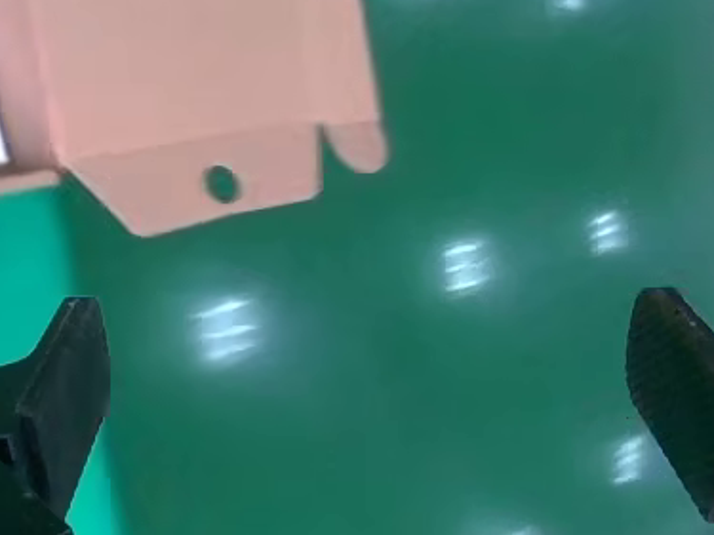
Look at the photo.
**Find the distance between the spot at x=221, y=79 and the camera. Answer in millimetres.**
~506 mm

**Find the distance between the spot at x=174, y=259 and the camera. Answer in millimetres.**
~525 mm

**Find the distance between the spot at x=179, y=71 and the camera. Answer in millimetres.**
~487 mm

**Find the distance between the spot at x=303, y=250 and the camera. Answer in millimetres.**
~616 mm

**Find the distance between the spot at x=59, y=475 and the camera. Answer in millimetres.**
~117 mm

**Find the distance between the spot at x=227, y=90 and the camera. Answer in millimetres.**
~509 mm

